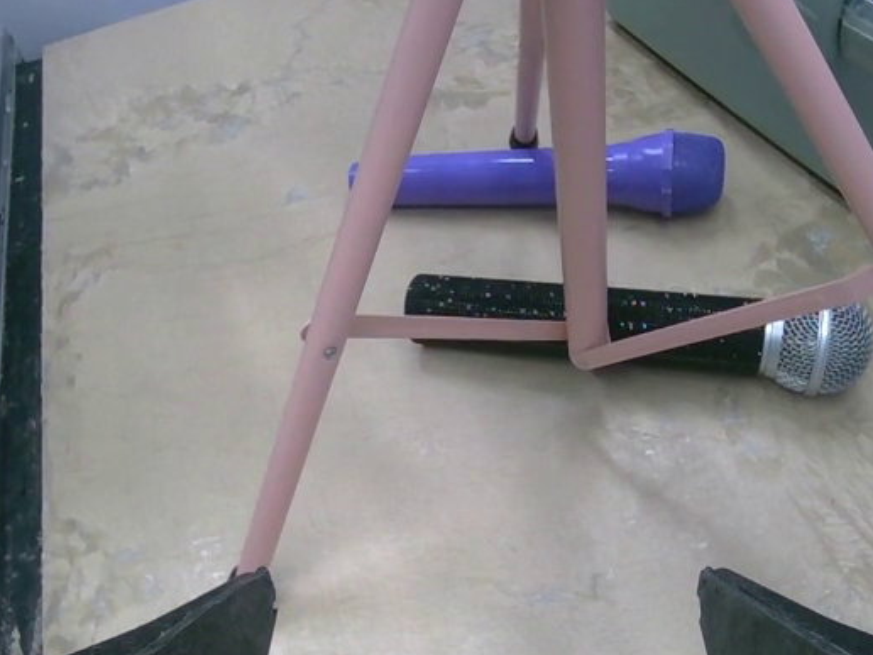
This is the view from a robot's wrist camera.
Operator: After mirroring the image left-to-right, would the black silver-headed microphone at pixel (x=809, y=351) sit to the left or right of the purple microphone at pixel (x=665, y=165)?
a. right
b. left
Robot: b. left
Operator: Suppose a lens blur is added that grows stronger with distance from the camera. Which of the tripod at pixel (x=809, y=88) or the purple microphone at pixel (x=665, y=165) would be more blurred?
a. the tripod
b. the purple microphone
Robot: b. the purple microphone
Operator: Would the centre of the photo get closer to the tripod at pixel (x=809, y=88) if the tripod at pixel (x=809, y=88) were nudged slightly leftward?
a. yes
b. no
Robot: a. yes
Operator: Which direction should a lid resting on the black silver-headed microphone at pixel (x=809, y=351) be shifted in the image to cover the purple microphone at pixel (x=665, y=165) instead, left or right?
a. left
b. right
Robot: a. left
Operator: If someone denied that the tripod at pixel (x=809, y=88) is nearer the camera than the purple microphone at pixel (x=665, y=165), would they be wrong or right?
a. right
b. wrong
Robot: b. wrong
